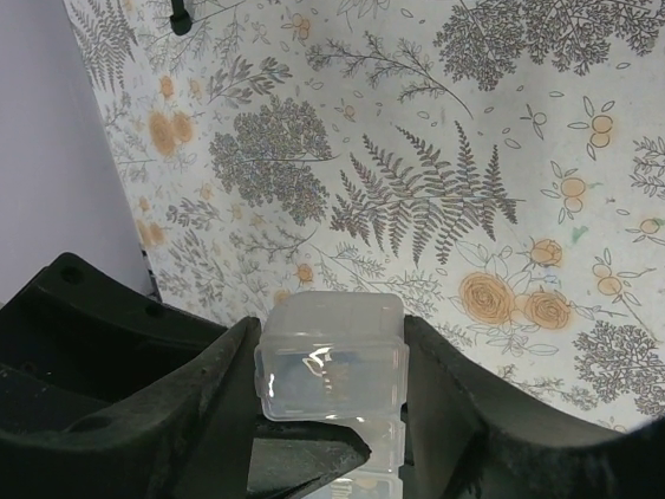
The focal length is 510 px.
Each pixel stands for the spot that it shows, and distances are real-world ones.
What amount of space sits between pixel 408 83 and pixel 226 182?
0.225 meters

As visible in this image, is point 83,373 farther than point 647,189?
No

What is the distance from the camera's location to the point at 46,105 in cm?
63.2

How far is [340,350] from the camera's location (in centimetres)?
12.8

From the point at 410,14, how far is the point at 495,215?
13.0cm

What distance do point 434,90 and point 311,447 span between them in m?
0.236

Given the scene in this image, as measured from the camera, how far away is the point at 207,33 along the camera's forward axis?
422mm

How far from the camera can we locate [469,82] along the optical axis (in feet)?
0.970

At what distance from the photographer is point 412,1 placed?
0.299 metres

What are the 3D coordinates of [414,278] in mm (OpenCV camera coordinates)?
(61, 22, 382)

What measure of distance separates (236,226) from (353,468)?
38.1 centimetres

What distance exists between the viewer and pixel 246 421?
0.388 feet

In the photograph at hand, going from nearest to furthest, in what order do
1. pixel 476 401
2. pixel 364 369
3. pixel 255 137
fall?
pixel 476 401, pixel 364 369, pixel 255 137

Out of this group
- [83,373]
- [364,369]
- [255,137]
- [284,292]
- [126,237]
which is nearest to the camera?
[364,369]

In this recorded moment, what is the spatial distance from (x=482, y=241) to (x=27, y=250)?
1.860ft

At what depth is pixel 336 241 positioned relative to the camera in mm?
420

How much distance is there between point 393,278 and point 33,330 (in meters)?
0.268

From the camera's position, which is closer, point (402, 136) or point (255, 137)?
point (402, 136)

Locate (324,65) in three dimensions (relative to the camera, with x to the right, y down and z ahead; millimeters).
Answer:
(-6, -127, 358)

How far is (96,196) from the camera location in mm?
691

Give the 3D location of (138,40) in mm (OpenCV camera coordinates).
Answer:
(-183, -197, 488)

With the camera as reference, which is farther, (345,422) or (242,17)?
(242,17)

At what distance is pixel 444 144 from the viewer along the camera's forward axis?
32.2cm
